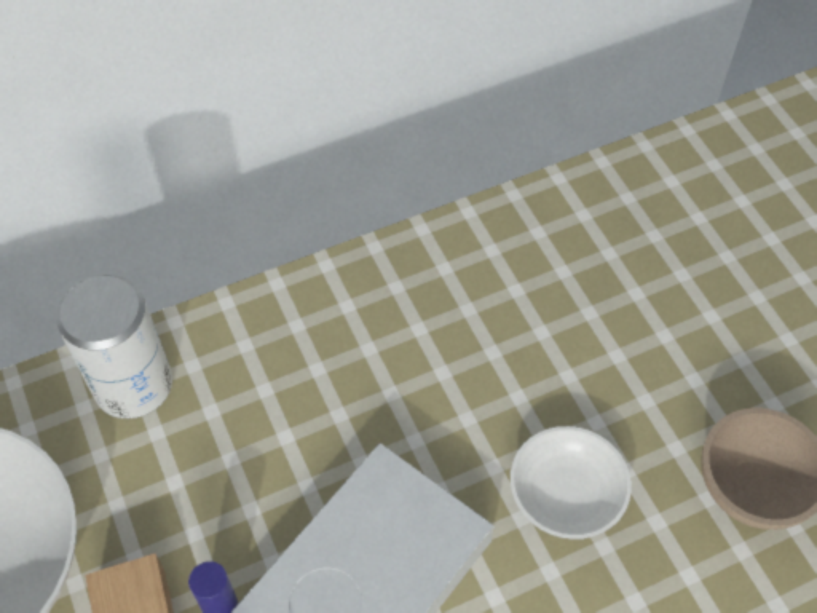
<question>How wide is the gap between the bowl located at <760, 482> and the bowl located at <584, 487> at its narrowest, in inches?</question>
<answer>about 2.2 in</answer>
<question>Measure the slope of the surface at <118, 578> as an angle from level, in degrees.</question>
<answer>about 0°</answer>
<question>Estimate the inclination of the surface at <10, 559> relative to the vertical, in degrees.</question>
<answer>about 89°</answer>
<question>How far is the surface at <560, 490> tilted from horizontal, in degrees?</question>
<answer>about 0°</answer>
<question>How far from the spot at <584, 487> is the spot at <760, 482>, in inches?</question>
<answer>about 5.5 in</answer>
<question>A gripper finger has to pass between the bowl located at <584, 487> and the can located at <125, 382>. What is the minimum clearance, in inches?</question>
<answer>about 11.4 in</answer>
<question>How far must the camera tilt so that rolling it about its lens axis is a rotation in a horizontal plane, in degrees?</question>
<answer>about 32°</answer>
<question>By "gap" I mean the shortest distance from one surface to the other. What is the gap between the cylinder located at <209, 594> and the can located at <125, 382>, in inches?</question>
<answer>about 6.4 in</answer>
